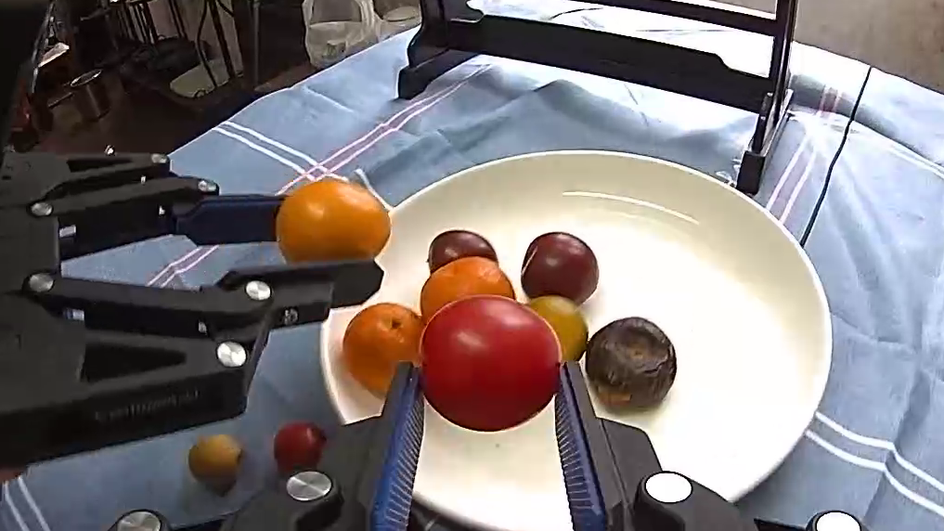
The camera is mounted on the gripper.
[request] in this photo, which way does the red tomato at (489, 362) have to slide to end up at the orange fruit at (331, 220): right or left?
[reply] Left.
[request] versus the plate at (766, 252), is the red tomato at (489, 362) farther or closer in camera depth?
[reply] Closer.
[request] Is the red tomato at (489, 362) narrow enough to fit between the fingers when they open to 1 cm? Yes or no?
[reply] No.
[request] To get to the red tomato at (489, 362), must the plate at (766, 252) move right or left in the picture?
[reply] Left.
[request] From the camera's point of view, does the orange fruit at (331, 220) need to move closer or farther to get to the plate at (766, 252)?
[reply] Farther.
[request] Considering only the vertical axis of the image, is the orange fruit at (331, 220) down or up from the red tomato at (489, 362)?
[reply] Up.
